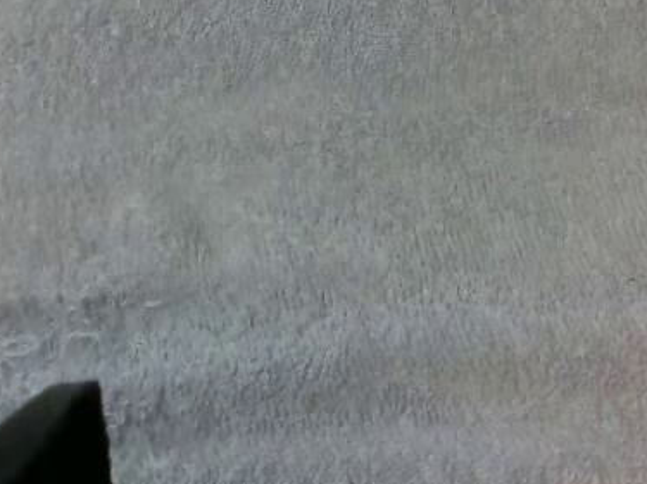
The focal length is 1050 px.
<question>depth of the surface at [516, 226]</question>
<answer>Its depth is about 0.304 m.</answer>
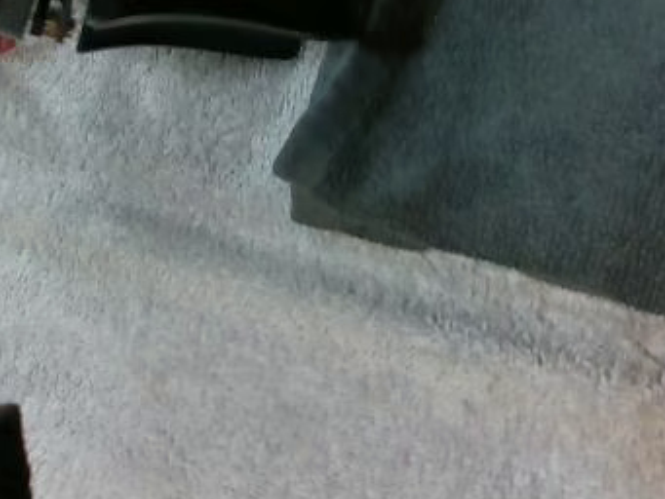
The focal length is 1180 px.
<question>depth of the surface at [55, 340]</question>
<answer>Its depth is about 0.404 m.</answer>
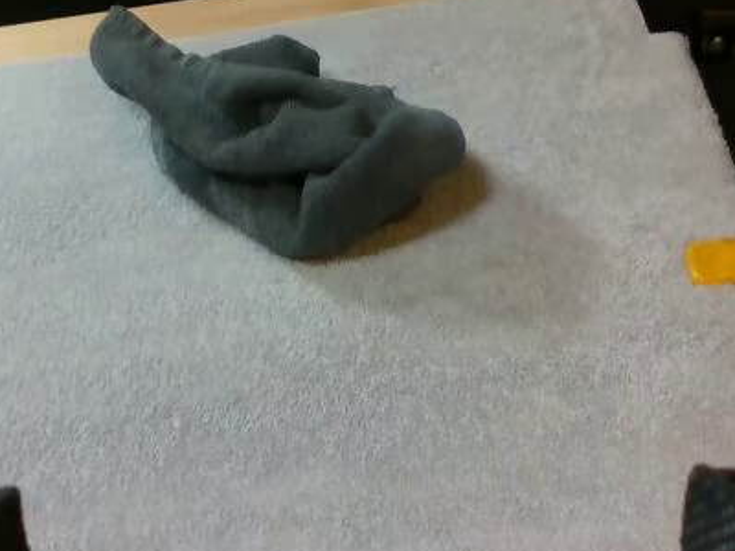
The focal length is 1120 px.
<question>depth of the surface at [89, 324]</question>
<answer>Its depth is about 0.562 m.</answer>
